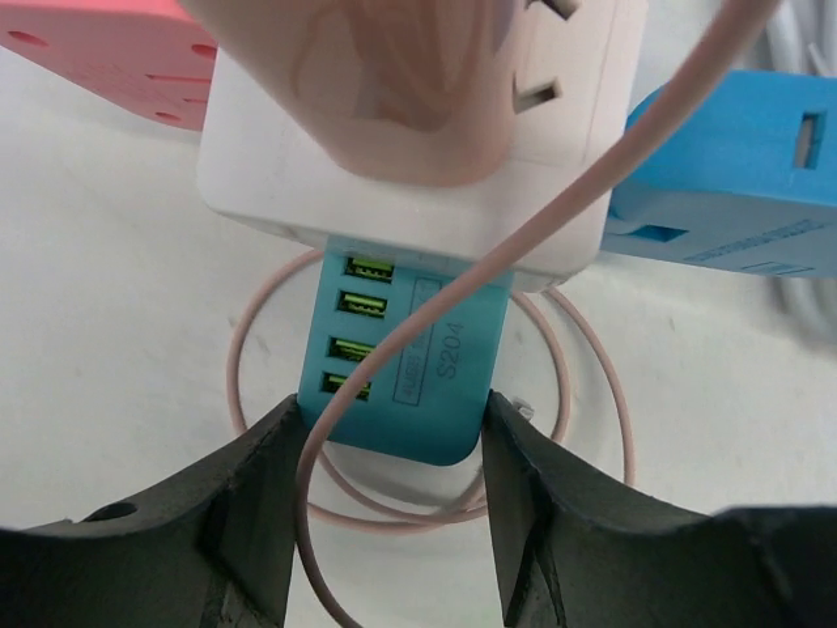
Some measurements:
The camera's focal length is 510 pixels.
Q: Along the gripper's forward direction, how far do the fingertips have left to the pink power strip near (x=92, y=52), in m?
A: 0.038 m.
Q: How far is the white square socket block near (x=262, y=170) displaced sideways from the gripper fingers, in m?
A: 0.023 m to the left.
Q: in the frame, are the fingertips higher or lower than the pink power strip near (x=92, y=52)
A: Lower.
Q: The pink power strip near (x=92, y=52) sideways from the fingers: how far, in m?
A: 0.066 m to the left.
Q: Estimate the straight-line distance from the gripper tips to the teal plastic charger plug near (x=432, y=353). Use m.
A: 0.025 m.
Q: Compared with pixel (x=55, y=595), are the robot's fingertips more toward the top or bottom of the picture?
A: Top.
